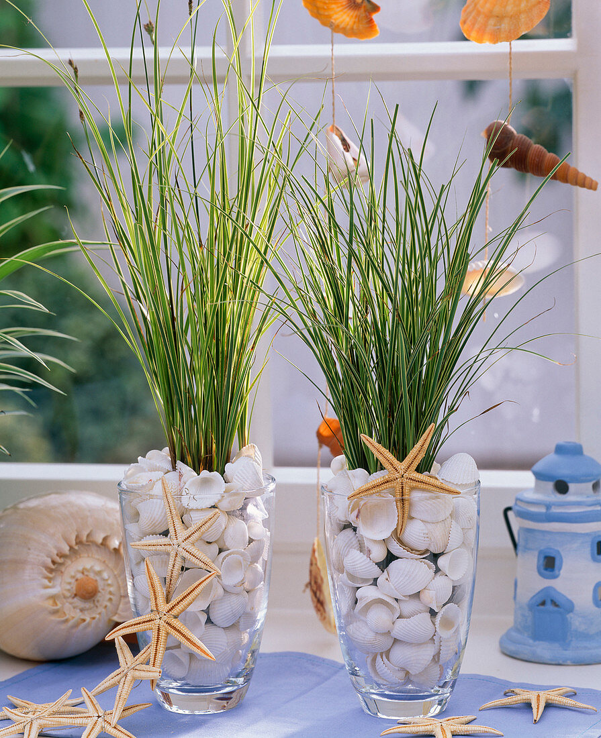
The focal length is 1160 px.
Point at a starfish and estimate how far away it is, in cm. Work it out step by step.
Location: (164, 619)
Edges: (151, 688), (212, 572)
Size in the image = √((212 − 151)² + (688 − 572)²) = 131 px
Real size ≈ 8.8 cm
Depth = focal length × real size / size in the image = 1160 × 8.8 / 131 = 77.9 cm
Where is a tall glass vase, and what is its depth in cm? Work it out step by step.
Location: (219, 600)
Edges: (203, 473), (212, 710)
Size in the image = √((212 − 203)² + (710 − 473)²) = 237 px
Real size ≈ 16.7 cm
Depth = focal length × real size / size in the image = 1160 × 16.7 / 237 = 81.7 cm
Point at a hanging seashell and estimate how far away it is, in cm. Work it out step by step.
Location: (320, 588)
Edges: (313, 540), (328, 632)
Size in the image = √((328 − 313)² + (632 − 540)²) = 93 px
Real size ≈ 7.9 cm
Depth = focal length × real size / size in the image = 1160 × 7.9 / 93 = 98.5 cm
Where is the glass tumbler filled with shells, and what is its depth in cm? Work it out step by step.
Location: (401, 575)
Edges: (401, 715), (432, 425)
Size in the image = √((432 − 401)² + (715 − 425)²) = 292 px
Real size ≈ 19.7 cm
Depth = focal length × real size / size in the image = 1160 × 19.7 / 292 = 78.3 cm
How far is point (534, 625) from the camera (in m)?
0.927
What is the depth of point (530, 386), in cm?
108.1
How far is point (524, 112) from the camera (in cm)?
106.1
